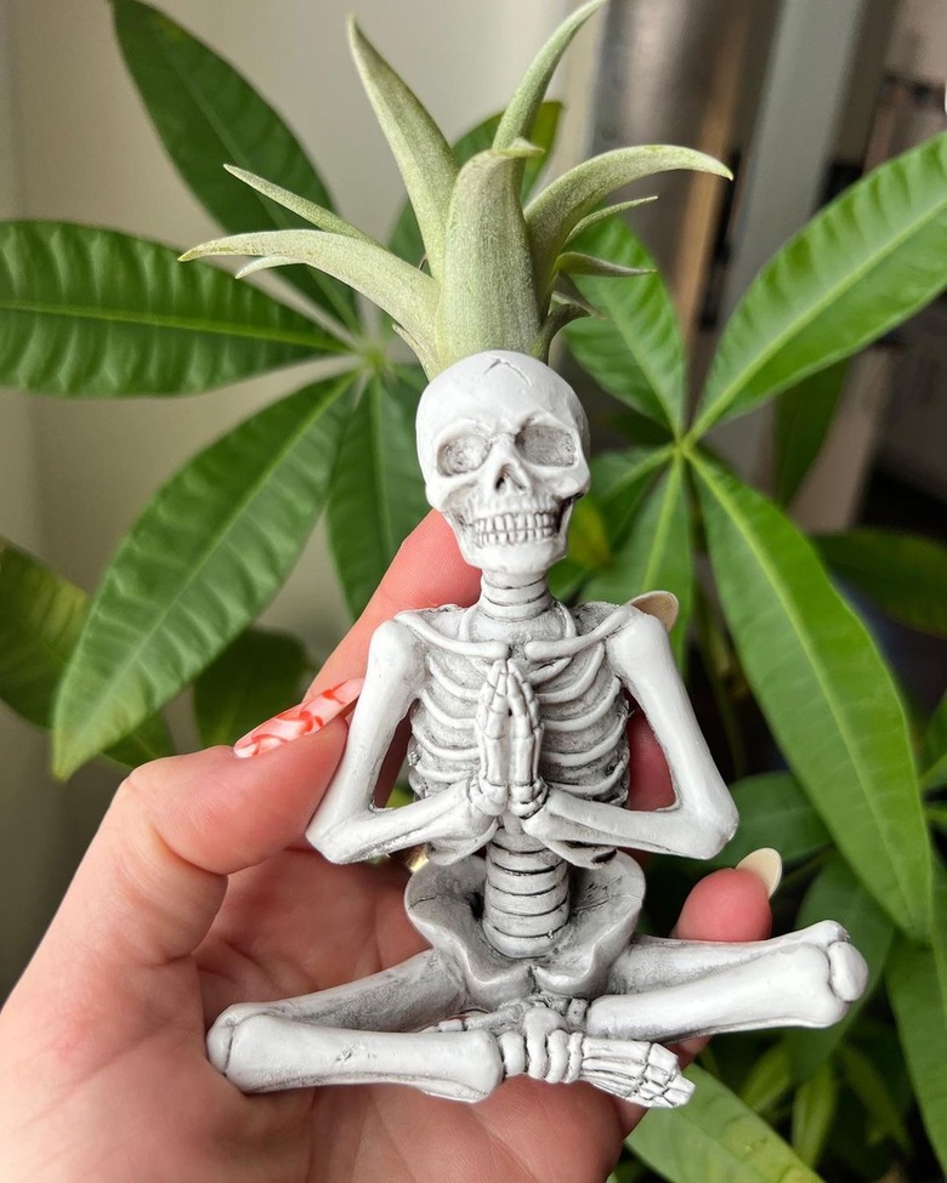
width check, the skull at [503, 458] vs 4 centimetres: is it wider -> no
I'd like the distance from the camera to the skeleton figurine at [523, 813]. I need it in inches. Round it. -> approx. 9 inches
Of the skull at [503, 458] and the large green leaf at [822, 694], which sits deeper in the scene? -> the large green leaf
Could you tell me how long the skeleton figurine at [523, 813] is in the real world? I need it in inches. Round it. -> approx. 5 inches
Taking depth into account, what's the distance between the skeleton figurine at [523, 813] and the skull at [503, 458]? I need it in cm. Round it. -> approx. 5 centimetres
